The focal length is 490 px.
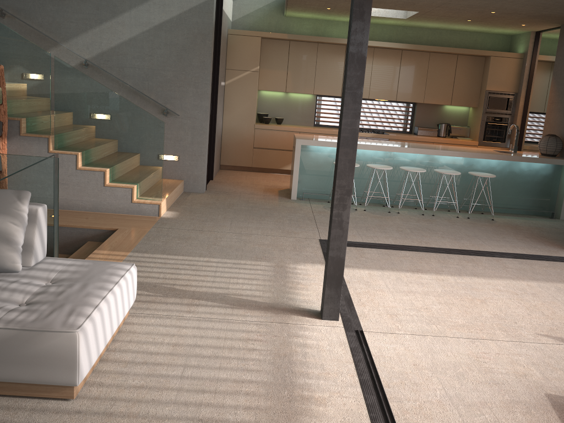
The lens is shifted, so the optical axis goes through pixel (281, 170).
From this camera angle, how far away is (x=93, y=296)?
2.68m

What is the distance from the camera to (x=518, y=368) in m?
3.09

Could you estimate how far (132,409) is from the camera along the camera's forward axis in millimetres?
2400

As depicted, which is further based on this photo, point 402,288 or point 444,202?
point 444,202

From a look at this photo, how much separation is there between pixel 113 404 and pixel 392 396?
1.49 metres

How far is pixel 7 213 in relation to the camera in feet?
9.62

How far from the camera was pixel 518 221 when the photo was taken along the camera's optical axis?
6.97 m

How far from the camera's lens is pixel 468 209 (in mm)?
7414

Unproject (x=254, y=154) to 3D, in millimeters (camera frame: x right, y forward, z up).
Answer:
(-511, 9122, 303)

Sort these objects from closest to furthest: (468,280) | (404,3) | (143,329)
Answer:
1. (143,329)
2. (468,280)
3. (404,3)

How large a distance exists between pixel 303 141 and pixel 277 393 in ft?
15.5

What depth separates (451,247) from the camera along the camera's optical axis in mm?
5487

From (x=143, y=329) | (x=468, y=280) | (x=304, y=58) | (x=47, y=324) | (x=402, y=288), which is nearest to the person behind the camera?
(x=47, y=324)

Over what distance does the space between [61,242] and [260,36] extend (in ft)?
16.9

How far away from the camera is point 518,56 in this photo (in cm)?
888

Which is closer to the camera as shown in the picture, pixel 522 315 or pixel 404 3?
pixel 522 315

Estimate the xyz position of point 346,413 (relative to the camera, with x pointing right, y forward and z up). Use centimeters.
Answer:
(33, 250, -125)

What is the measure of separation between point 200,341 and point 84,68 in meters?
5.04

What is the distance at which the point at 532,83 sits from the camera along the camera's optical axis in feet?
29.0

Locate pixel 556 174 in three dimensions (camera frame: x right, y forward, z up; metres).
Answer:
(4.14, 7.34, -0.06)

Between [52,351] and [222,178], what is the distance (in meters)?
6.05

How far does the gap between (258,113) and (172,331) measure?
261 inches
